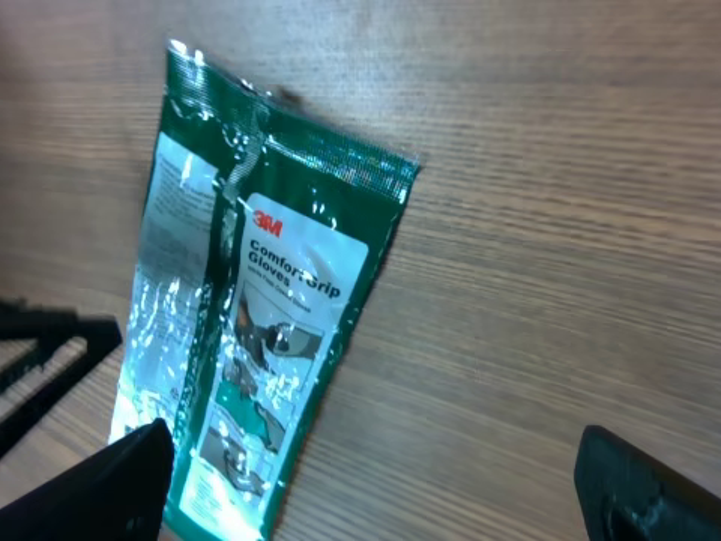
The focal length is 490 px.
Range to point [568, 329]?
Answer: 0.180 m
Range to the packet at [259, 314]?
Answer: 0.256 m
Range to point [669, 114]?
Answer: 0.148 m
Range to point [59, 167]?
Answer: 0.321 m
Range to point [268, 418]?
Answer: 0.274 m
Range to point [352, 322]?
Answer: 0.230 m
